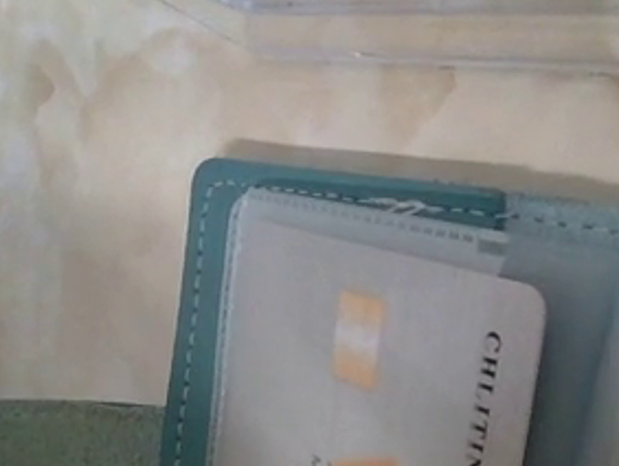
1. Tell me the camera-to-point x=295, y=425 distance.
4.5 inches
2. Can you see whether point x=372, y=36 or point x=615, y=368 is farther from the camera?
point x=372, y=36
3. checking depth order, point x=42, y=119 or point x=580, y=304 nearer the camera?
point x=580, y=304
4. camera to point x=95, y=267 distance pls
6.7 inches
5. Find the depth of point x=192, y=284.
5.4 inches
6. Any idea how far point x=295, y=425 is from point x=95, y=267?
2.8 inches
